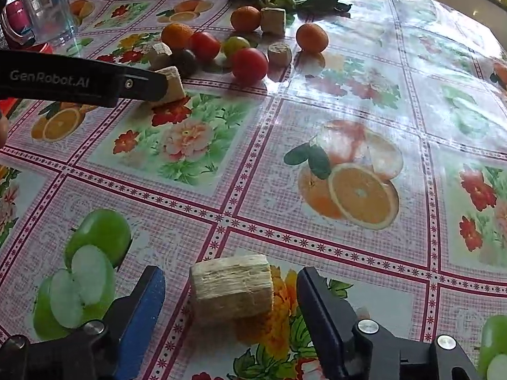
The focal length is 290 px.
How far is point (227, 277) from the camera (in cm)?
11.2
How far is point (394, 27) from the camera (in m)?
0.29
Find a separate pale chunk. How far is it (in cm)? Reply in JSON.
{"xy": [232, 292], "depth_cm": 10.9}
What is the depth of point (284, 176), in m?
0.17
